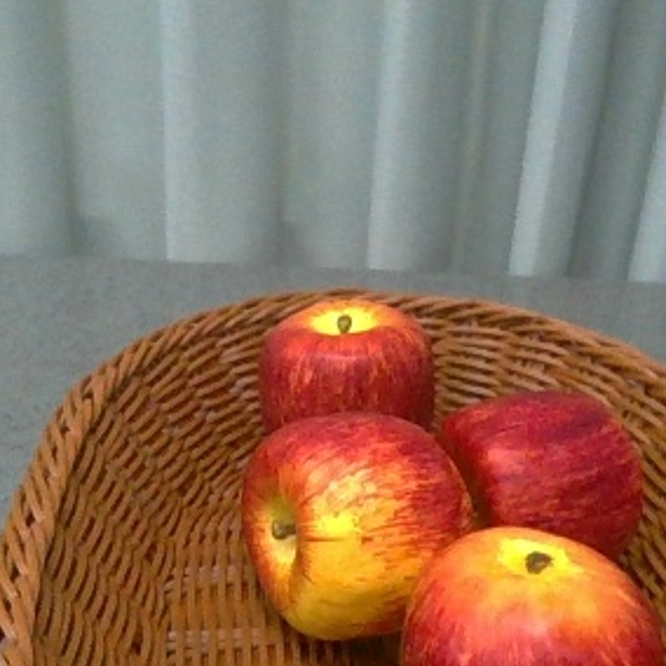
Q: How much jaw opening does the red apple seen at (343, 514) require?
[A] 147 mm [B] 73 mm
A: B
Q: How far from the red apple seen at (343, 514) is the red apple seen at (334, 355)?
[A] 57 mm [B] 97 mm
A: B
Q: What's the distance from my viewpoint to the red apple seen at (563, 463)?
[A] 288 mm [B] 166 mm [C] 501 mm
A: A
